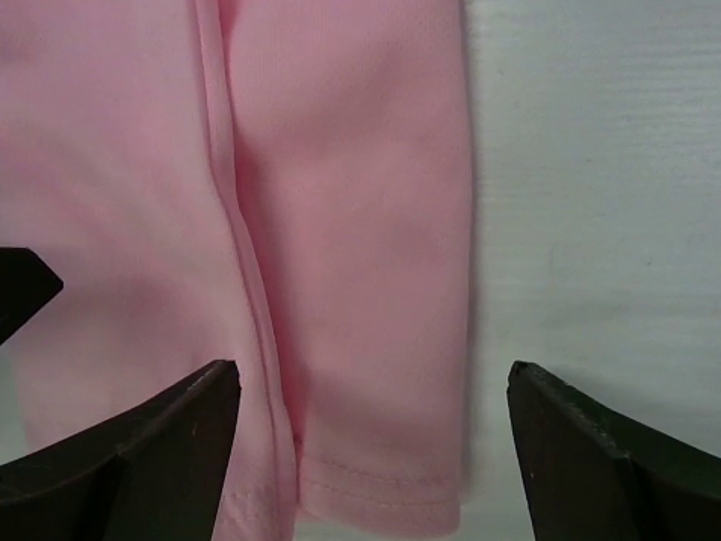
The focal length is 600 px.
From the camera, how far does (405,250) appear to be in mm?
163

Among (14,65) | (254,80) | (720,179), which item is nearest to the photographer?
(720,179)

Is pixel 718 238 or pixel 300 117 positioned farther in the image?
pixel 300 117

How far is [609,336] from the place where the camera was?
151mm

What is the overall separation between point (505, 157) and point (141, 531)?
0.116 m

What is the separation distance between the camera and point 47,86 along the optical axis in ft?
0.598

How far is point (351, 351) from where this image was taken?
172 mm

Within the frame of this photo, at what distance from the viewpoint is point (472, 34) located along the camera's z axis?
150 millimetres

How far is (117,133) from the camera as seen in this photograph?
0.173 m

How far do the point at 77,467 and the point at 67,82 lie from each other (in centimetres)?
13.8

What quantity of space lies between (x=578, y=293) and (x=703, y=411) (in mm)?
43

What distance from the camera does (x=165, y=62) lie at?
165mm

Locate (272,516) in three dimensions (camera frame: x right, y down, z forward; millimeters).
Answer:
(-24, 68, 163)

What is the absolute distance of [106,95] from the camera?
0.174 metres

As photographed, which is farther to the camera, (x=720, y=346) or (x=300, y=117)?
(x=300, y=117)

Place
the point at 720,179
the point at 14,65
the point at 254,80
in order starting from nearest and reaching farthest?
1. the point at 720,179
2. the point at 254,80
3. the point at 14,65

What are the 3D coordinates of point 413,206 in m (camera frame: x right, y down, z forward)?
(0.014, -0.017, 0.160)

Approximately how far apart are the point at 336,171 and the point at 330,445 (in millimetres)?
78

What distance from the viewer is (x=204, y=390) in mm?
122

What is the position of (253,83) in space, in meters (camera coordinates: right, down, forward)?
(-0.029, -0.051, 0.164)

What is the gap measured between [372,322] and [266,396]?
0.036 meters

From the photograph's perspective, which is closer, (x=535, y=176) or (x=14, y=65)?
(x=535, y=176)

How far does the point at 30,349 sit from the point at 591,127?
180 mm
